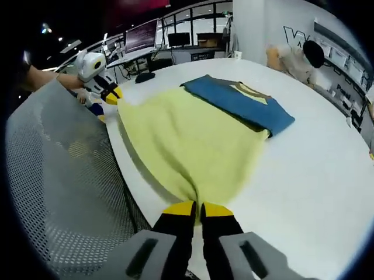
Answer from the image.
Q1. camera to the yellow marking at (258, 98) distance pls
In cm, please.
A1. approx. 31.9 centimeters

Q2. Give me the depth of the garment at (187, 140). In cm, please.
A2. approx. 21.5 centimeters

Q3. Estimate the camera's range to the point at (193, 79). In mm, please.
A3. approx. 399 millimeters

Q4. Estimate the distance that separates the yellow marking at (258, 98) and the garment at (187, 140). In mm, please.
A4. approx. 269 millimeters

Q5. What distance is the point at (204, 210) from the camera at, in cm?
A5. approx. 9.3 centimeters

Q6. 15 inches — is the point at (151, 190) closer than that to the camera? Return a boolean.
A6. true

